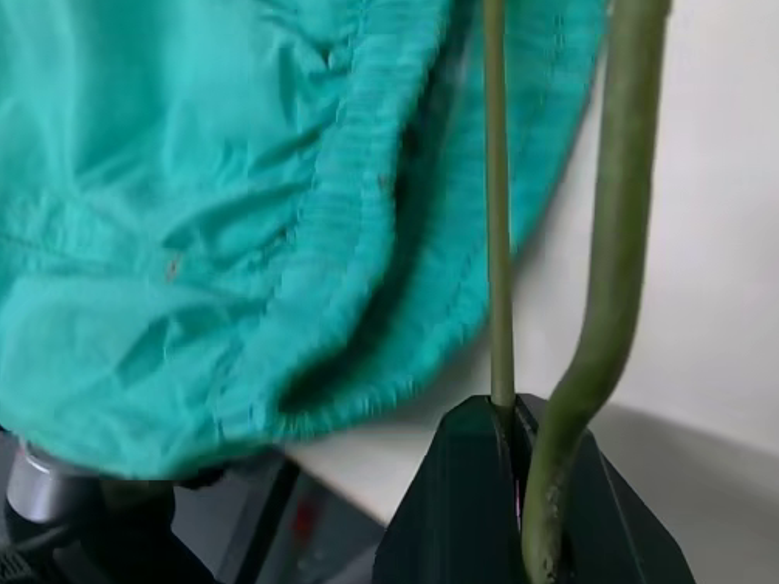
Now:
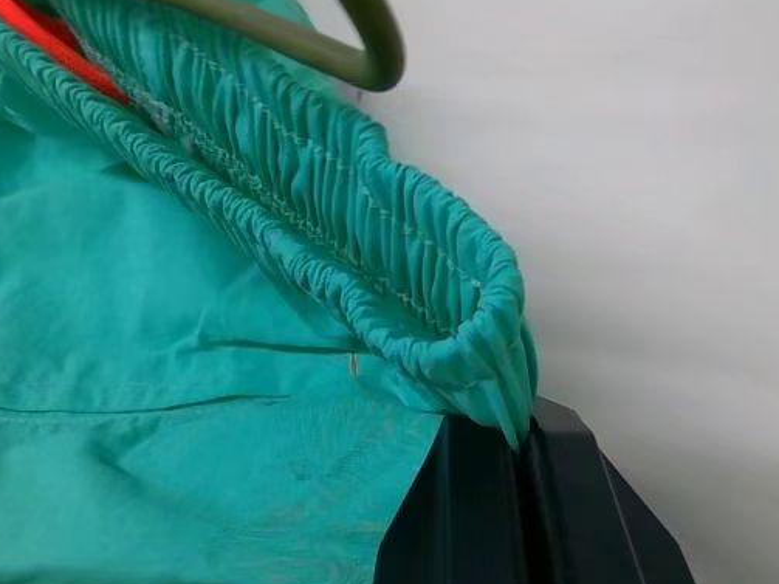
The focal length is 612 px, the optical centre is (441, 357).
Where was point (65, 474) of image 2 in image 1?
[78, 293]
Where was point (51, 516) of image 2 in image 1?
[72, 331]
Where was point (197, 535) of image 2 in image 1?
[177, 353]
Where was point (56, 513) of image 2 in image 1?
[75, 328]
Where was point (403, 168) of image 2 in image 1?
moved
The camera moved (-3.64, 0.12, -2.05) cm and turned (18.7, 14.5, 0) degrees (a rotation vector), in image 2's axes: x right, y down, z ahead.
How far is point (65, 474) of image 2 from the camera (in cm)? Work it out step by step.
Match in image 1: (78, 293)
Lens distortion: small
With the camera's turn undone = (78, 293) rotated by (-18.7, -14.5, 0) degrees = (-187, 505)
Disparity in x = -187 - 65 = -252 px
Pixels from centre = -187 - 441 = -628 px
Depth = (focal length · move right - pixels from centre · move ahead) / disparity = (612 · (-3.64) - (-628) · (-2.05)) / (-252) = (-2227.68 - 1287.4) / (-252) = -3515.08 / (-252) = 13.9 cm
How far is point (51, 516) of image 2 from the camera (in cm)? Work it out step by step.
Match in image 1: (72, 331)
Lens distortion: small
With the camera's turn undone = (72, 331) rotated by (-18.7, -14.5, 0) degrees = (-211, 555)
Disparity in x = -211 - 51 = -262 px
Pixels from centre = -211 - 441 = -652 px
Depth = (focal length · move right - pixels from centre · move ahead) / disparity = (612 · (-3.64) - (-652) · (-2.05)) / (-262) = (-2227.68 - 1336.6) / (-262) = -3564.28 / (-262) = 13.6 cm
